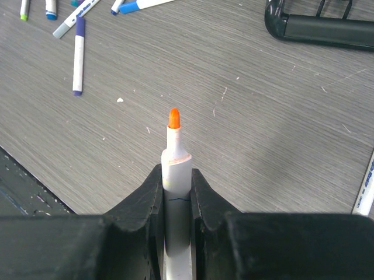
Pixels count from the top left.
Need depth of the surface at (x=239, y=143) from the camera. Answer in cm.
30.7 cm.
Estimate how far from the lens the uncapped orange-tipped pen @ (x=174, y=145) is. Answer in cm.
Depth: 10.2 cm.
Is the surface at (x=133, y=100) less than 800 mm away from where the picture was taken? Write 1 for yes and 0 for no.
1
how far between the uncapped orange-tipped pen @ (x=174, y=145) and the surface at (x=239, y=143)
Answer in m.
Somewhere around 0.216 m.
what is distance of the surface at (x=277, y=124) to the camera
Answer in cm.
29.2 cm or so.
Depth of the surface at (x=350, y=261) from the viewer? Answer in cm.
Looks like 3.1 cm.
